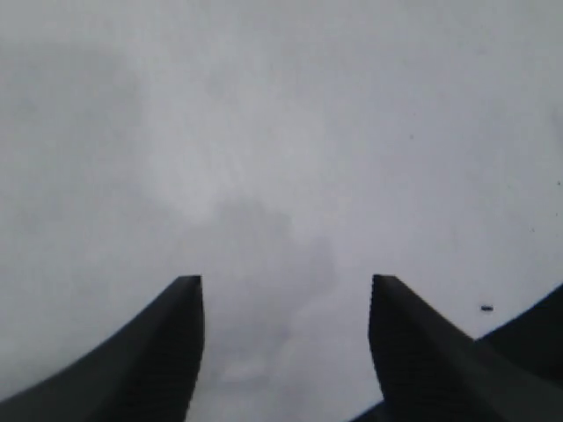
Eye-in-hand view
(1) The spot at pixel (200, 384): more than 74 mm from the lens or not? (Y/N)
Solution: Y
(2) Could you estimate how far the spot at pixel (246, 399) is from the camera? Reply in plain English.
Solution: The camera sees the spot at pixel (246, 399) at a depth of 16.7 cm.
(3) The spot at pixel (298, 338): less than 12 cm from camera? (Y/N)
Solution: N
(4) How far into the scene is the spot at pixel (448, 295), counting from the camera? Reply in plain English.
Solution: Seen from the camera, the spot at pixel (448, 295) lies at a depth of 22.9 cm.
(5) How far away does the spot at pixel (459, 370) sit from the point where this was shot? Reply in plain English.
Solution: From the lens, the spot at pixel (459, 370) is about 7.2 cm away.
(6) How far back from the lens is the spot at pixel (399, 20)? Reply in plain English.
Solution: The z-distance from the camera to the spot at pixel (399, 20) is 25.8 cm.
